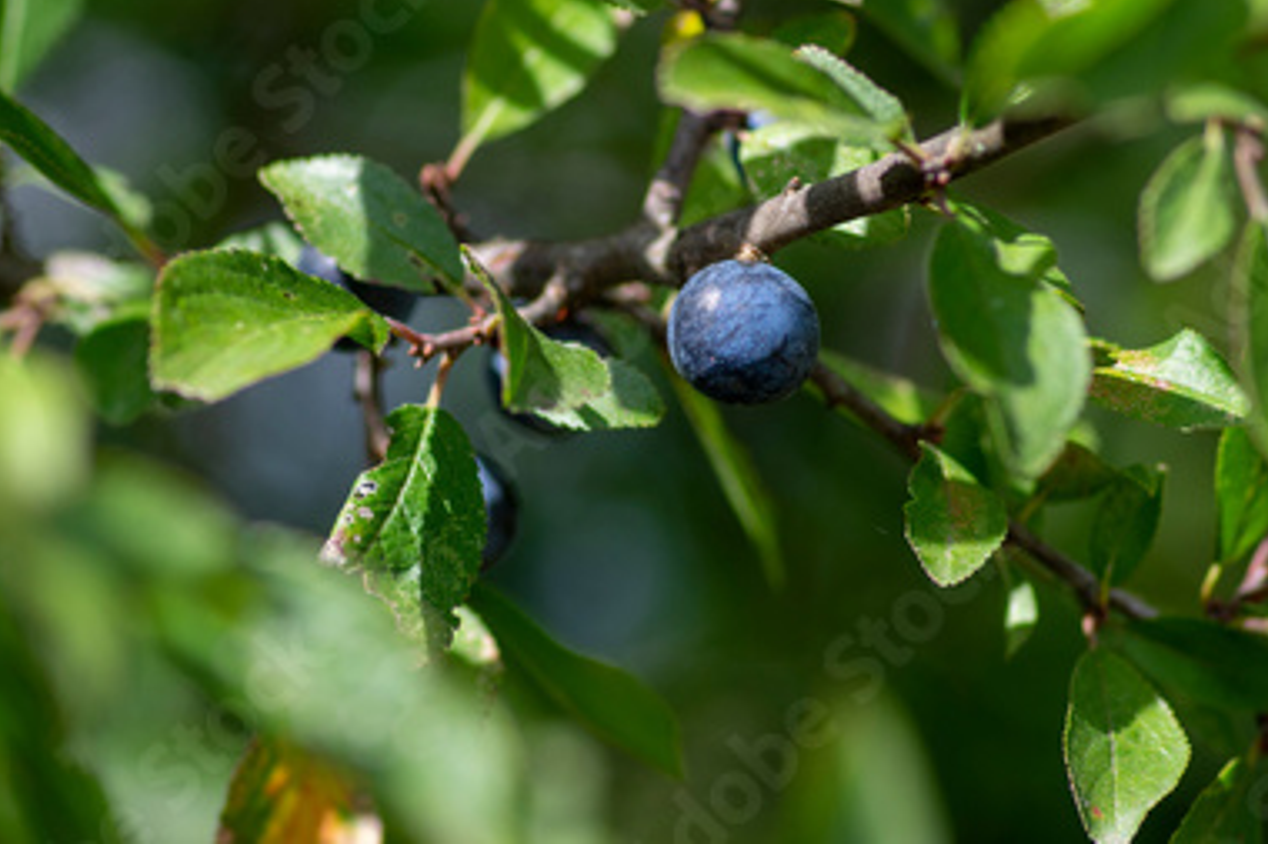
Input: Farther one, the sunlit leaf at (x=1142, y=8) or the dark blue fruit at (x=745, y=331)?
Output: dark blue fruit
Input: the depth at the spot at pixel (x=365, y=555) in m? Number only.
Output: 0.200
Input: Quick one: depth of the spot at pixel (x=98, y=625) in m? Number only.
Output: 0.132
